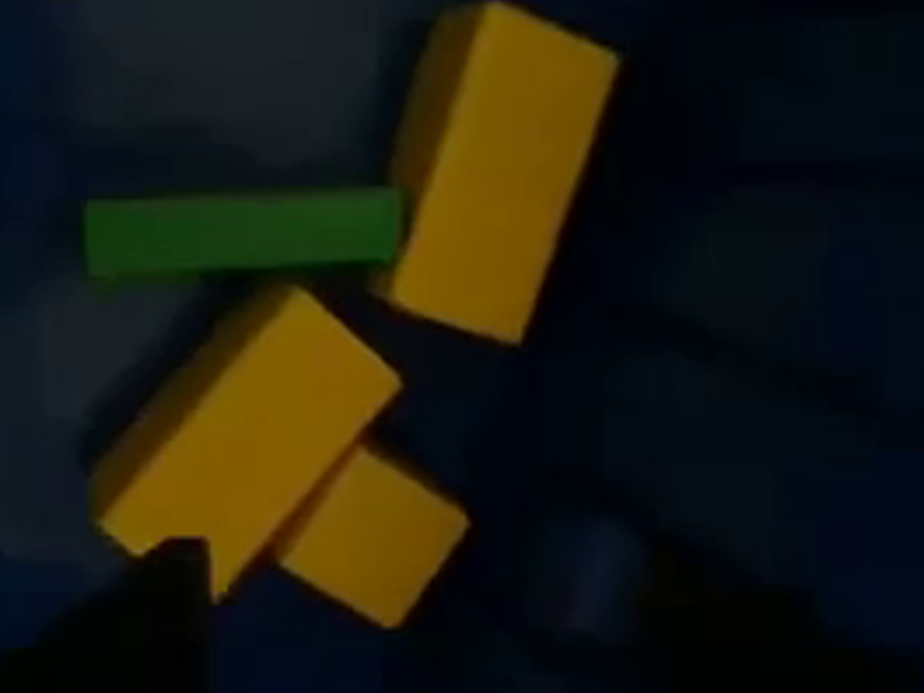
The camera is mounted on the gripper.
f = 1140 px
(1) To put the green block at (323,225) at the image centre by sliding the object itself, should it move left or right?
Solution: right
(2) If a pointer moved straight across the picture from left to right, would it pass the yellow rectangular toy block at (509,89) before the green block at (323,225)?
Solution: no
